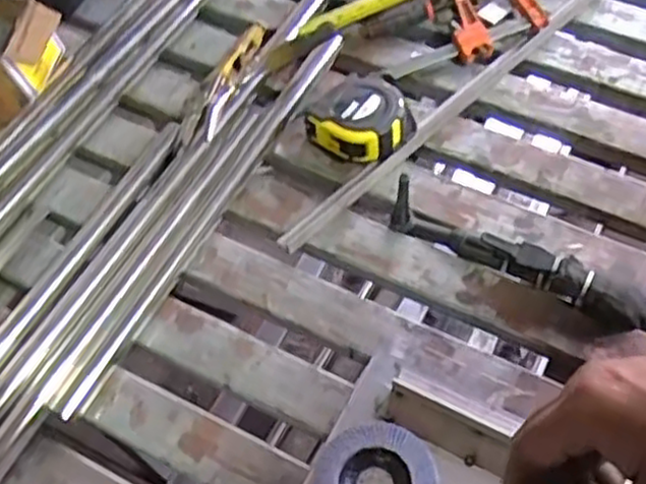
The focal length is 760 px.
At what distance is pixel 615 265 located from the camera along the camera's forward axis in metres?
0.68

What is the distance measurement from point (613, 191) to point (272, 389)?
1.217ft

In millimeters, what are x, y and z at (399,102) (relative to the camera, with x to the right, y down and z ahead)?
(74, -136, 734)

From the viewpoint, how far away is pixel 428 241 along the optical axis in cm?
69.8

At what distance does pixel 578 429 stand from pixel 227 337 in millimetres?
370

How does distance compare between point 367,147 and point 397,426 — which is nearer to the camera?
point 397,426

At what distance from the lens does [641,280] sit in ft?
2.19

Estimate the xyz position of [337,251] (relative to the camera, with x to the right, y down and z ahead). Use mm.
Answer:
(13, 9, 707)

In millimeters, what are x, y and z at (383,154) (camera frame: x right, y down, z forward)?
(59, -86, 739)

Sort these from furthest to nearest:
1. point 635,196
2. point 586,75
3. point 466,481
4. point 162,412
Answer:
point 586,75 → point 635,196 → point 162,412 → point 466,481

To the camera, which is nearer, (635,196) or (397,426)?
(397,426)

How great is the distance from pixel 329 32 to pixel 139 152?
22.6 centimetres

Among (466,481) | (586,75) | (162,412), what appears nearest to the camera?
(466,481)

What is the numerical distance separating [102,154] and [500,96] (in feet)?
1.35

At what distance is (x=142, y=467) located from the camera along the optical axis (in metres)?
0.61

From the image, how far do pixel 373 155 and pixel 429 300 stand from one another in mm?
153

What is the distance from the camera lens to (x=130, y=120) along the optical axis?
804 millimetres

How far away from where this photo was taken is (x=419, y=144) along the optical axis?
745 mm

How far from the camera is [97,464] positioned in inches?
24.26

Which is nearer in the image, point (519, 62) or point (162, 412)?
point (162, 412)

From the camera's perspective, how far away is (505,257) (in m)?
0.66

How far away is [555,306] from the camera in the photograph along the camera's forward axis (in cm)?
65.8
